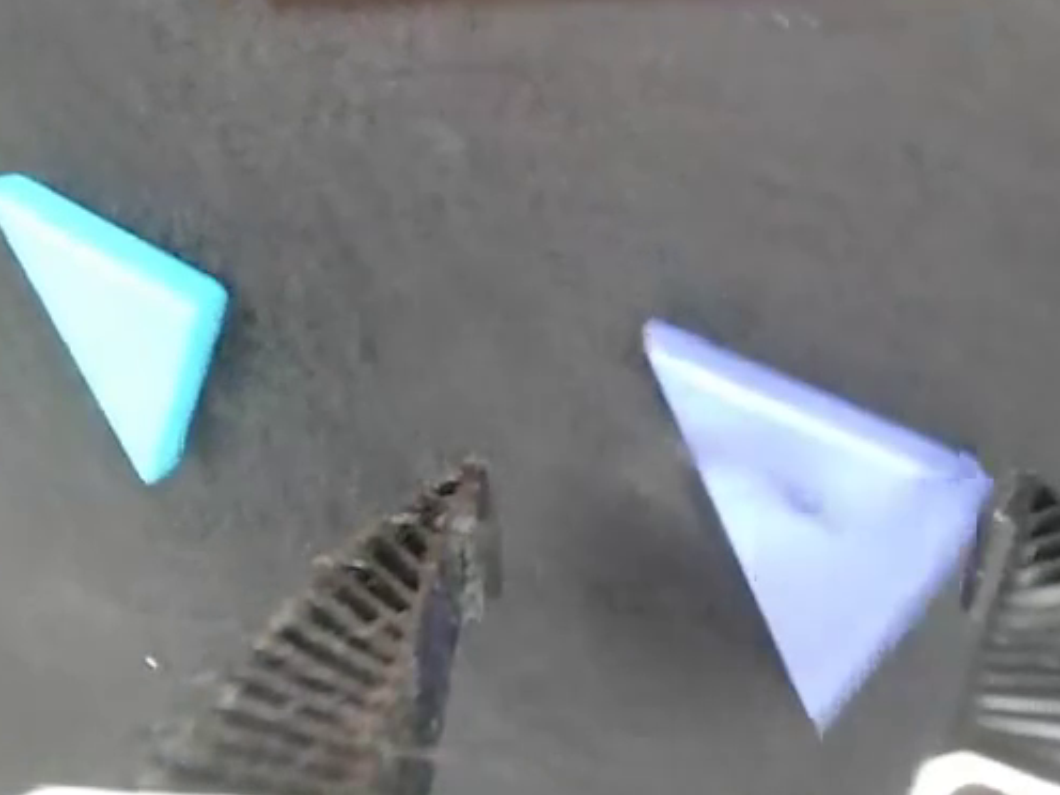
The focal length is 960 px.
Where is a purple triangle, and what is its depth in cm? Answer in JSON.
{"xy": [825, 516], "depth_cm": 13.4}
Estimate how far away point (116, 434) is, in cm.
16.6
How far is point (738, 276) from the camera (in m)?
0.126
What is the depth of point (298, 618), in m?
0.096
